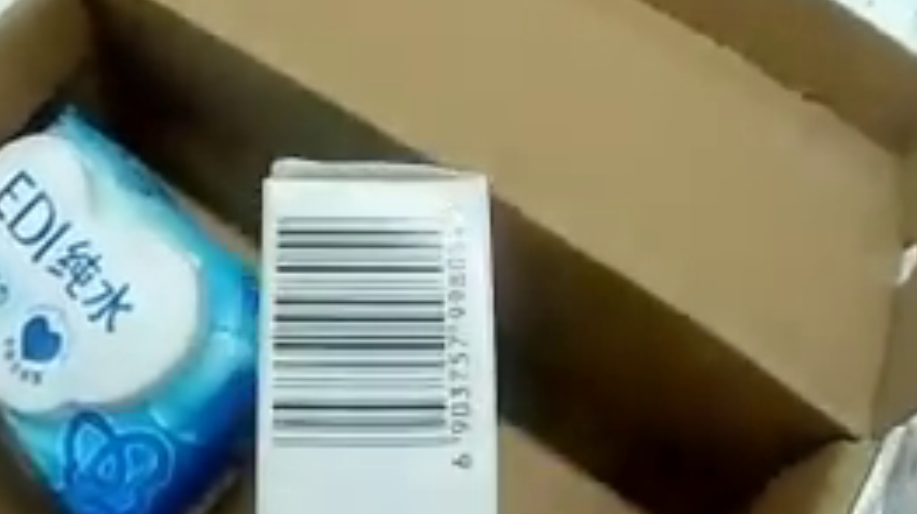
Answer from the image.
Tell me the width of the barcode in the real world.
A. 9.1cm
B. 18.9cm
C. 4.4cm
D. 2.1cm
D. 2.1cm
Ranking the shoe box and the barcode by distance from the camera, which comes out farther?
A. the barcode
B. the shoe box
B. the shoe box
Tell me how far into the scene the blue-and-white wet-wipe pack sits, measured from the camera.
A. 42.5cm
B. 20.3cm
B. 20.3cm
